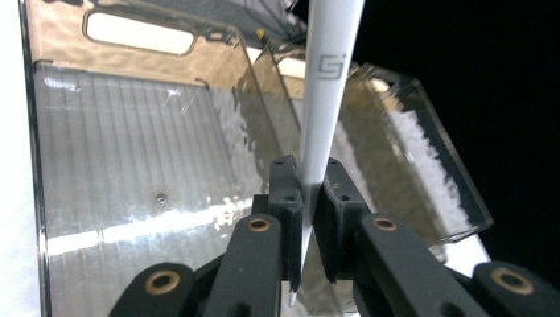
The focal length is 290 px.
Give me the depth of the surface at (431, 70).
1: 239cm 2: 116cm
2
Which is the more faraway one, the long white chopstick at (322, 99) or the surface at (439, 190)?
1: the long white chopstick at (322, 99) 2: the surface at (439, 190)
2
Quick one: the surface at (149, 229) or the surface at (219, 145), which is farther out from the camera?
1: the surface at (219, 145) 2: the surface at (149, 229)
1
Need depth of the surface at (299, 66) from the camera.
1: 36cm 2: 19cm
1
